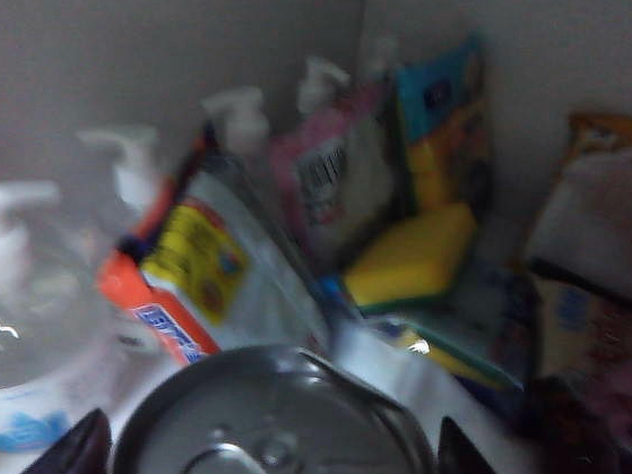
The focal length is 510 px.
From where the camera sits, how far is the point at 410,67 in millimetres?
374

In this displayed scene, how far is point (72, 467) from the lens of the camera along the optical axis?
0.080 metres

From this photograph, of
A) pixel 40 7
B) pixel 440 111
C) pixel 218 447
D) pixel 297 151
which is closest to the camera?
pixel 218 447

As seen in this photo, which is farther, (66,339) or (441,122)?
(441,122)

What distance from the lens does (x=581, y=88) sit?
0.433 metres

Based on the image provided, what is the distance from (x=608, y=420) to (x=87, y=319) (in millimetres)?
276

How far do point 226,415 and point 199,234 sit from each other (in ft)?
0.555

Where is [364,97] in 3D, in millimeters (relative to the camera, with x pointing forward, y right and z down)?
(387, 37, -105)

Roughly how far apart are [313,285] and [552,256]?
198 millimetres

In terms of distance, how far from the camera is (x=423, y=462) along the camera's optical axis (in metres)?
0.093

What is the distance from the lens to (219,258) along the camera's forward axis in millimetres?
262

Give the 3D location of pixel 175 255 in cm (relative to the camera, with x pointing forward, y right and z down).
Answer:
(24.0, -6.5, 0.8)

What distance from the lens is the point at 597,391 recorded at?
11.33 inches

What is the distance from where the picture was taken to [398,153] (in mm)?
413

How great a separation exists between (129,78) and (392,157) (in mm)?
208

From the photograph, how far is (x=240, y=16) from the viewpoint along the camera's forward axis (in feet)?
1.210

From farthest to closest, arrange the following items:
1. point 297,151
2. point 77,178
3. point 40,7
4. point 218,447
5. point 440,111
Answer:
1. point 440,111
2. point 297,151
3. point 77,178
4. point 40,7
5. point 218,447

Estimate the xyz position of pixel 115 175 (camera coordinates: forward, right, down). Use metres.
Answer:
(0.297, -0.115, -0.035)

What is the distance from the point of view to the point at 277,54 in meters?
0.419

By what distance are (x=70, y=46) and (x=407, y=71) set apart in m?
0.218

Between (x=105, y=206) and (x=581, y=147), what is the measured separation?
1.188 feet

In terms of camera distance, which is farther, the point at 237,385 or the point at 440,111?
the point at 440,111

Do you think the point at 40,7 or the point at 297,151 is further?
the point at 297,151
